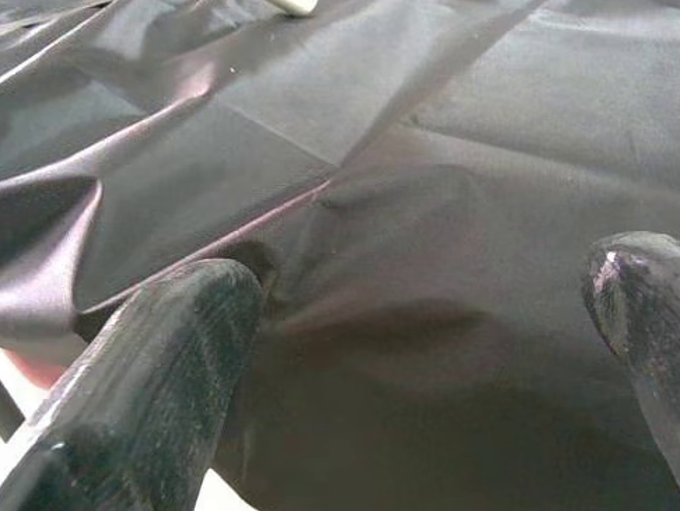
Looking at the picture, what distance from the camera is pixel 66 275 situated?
13.4 cm

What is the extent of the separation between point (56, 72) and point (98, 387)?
154 millimetres

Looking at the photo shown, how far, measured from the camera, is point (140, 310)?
7.7 cm

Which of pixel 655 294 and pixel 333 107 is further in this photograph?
pixel 333 107

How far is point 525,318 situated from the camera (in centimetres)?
11.8

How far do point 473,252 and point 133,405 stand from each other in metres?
0.084

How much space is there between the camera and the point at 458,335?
12.3 cm

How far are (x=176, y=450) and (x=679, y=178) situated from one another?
123mm

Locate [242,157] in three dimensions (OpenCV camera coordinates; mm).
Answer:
(-26, -26, 151)

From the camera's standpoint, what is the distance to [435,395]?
123 millimetres

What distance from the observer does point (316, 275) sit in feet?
0.429

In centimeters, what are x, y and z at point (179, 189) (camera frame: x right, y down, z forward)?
(-4.0, -1.6, 14.3)

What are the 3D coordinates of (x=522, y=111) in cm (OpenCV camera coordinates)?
(5.1, -4.0, 15.2)

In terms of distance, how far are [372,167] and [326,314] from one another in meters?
0.039

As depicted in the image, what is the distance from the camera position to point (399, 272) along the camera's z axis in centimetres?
12.8

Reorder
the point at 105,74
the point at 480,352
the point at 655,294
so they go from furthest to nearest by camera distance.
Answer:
the point at 105,74 → the point at 480,352 → the point at 655,294

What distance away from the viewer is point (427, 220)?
13.2cm

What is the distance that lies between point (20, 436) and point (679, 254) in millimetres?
87

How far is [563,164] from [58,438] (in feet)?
0.399

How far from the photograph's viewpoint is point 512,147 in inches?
5.30

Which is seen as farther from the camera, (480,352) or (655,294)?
(480,352)

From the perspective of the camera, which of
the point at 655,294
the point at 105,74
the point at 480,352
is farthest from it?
the point at 105,74

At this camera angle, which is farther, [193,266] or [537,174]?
[537,174]
